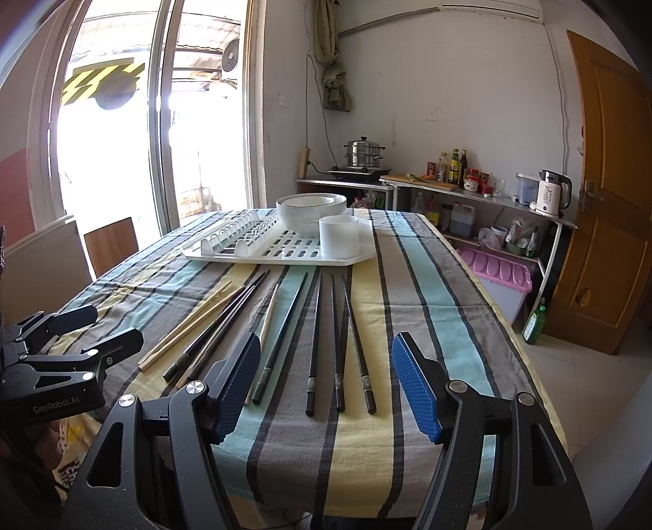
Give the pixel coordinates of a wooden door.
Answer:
(608,195)

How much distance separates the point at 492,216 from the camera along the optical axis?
1.420 meters

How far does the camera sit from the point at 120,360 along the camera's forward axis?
11.9 centimetres

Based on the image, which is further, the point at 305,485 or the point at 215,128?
the point at 215,128

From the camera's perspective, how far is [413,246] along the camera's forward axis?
50.1 cm

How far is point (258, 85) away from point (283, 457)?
5.913ft

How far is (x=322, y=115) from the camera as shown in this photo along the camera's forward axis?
66.75 inches

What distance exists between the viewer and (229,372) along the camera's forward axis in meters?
0.082

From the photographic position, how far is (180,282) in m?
0.375

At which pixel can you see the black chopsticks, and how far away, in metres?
[336, 337], 0.267 metres

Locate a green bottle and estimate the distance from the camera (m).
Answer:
[533,321], 1.049 m

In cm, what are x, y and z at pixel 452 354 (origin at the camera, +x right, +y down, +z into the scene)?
(13.7, 8.6, 23.4)

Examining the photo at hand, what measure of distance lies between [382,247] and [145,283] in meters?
0.463

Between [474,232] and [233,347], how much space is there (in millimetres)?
1707

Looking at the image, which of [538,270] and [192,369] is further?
[538,270]

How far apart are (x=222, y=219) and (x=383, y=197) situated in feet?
3.587

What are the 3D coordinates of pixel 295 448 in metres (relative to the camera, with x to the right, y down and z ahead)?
(-0.021, 0.128, 0.151)

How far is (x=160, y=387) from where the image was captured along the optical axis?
7.34 inches

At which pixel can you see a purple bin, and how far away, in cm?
[501, 277], 114.7 cm

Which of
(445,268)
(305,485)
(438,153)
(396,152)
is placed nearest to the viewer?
(305,485)

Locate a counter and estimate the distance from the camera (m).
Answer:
(462, 193), 1.161 m

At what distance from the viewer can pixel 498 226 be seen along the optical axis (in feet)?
4.579
